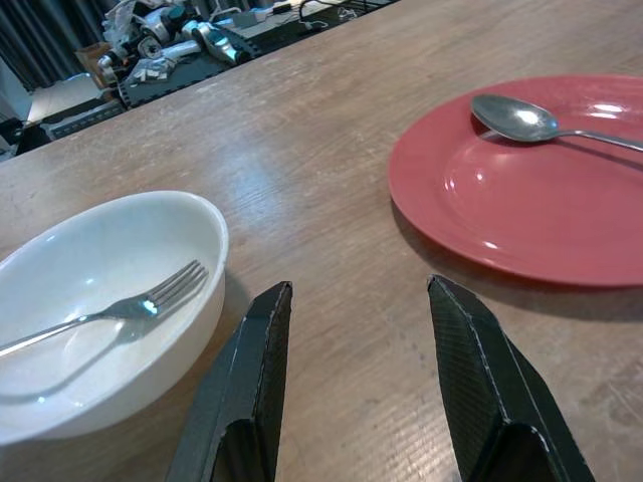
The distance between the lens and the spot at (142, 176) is 40.8 centimeters.
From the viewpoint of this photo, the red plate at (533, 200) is 23.4 centimeters away.
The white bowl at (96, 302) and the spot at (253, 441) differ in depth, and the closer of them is the spot at (253, 441).
